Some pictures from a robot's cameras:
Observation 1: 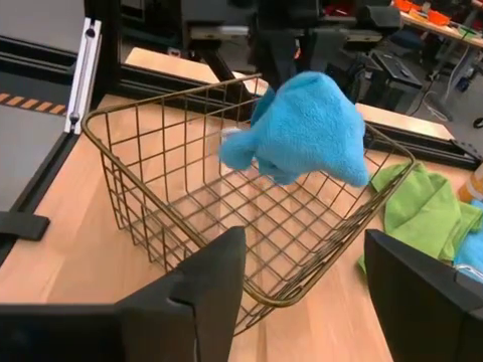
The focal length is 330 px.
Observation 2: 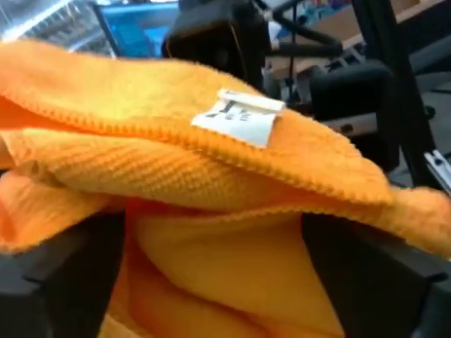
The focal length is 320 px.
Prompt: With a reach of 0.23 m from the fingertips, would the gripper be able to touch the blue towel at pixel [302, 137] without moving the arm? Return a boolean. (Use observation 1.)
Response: true

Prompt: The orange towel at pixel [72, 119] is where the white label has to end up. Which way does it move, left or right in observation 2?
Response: left

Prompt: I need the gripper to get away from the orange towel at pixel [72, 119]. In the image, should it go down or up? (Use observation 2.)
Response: down

